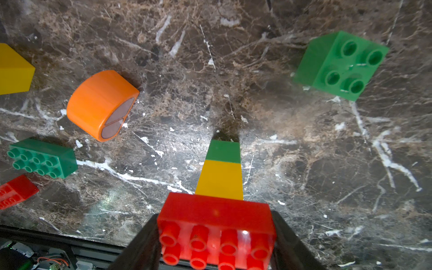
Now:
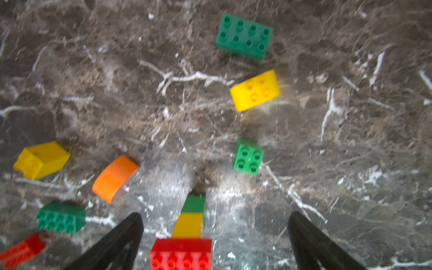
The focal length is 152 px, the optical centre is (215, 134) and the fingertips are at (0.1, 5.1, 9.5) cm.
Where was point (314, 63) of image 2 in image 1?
out of view
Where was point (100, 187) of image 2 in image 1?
[79, 116]
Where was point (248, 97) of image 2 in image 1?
out of view
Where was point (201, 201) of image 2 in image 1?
[236, 147]
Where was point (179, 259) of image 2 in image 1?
[212, 234]
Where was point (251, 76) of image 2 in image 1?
out of view
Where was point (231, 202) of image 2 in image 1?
[277, 153]
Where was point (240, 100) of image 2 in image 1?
out of view
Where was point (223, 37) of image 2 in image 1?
out of view
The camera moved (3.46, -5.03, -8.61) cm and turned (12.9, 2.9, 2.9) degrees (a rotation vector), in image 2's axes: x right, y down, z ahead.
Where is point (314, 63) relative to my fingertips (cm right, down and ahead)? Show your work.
In image 1: out of view, so can't triangulate
Depth ~ 20.4 cm
Right of the camera ~ 13.4 cm
Down from the camera ~ -8.9 cm
From the fingertips = (right, down, depth) - fingertips = (13.4, -8.9, 20.4) - (0.1, 5.1, 9.5) = (13.3, -14.0, 10.9) cm
Between the fingers? no
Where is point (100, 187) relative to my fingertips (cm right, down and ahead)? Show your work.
In image 1: (79, 116)
Lens distortion: small
With the camera's turn undone = (79, 116) rotated by (-12.9, -2.9, -2.9) degrees = (64, 158)
Parallax in x = 64 - 100 = -36 px
Pixels from centre = 64 - 215 = -151 px
Depth = (focal length * move right - pixels from centre * move ahead) / parallax = (152 * 3.46 - (-151) * (-8.61)) / (-36) = (525.92 - 1300.11) / (-36) = -774.19 / (-36) = 21.5 cm
Right of the camera ~ -16.4 cm
Down from the camera ~ 7.1 cm
From the fingertips = (right, down, depth) - fingertips = (-16.4, 7.1, 21.5) - (0.1, 5.1, 9.5) = (-16.5, 2.0, 12.0) cm
Between the fingers? no
